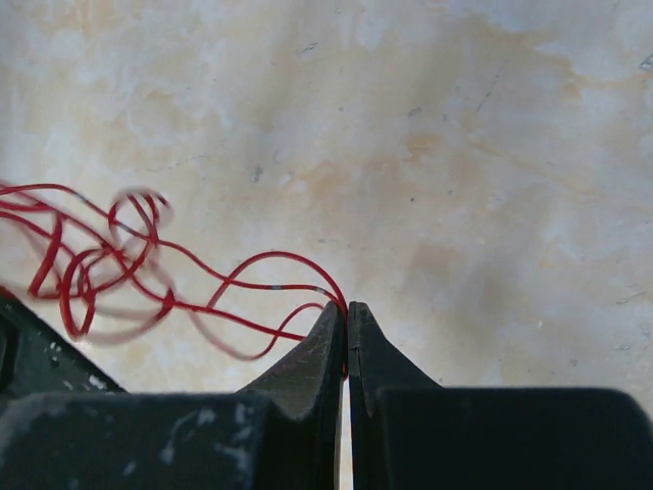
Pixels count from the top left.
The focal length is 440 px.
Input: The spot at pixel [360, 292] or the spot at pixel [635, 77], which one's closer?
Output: the spot at pixel [635, 77]
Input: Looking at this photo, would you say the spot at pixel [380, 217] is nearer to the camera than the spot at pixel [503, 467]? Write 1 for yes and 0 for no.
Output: 0
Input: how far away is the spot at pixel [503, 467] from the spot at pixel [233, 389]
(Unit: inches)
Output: 9.2 in
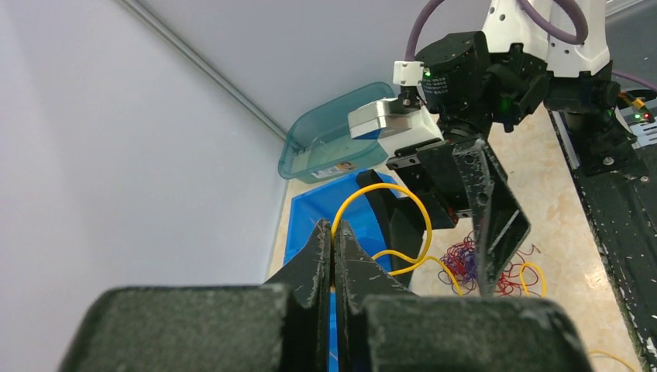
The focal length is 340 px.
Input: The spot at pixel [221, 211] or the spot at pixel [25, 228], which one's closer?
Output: the spot at pixel [25, 228]
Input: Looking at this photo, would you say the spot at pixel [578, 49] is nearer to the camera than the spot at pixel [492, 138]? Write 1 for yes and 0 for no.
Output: 1
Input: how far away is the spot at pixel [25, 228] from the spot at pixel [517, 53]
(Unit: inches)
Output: 29.7 in
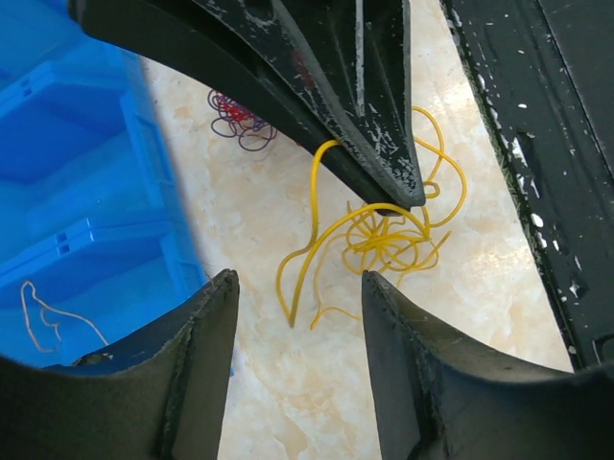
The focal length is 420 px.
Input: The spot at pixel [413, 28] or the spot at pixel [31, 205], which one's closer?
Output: the spot at pixel [413, 28]
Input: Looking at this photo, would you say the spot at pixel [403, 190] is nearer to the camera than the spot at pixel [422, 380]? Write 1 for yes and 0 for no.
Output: 0
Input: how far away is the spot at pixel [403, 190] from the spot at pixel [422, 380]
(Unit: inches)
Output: 3.0 in
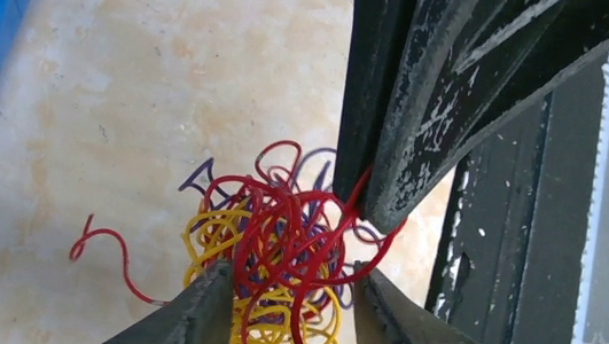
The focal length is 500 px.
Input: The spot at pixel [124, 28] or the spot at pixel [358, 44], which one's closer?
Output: the spot at pixel [358, 44]
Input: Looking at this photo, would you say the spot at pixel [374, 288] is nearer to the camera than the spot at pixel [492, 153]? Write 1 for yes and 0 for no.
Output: 1
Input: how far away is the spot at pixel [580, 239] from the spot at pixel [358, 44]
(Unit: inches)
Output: 14.3 in
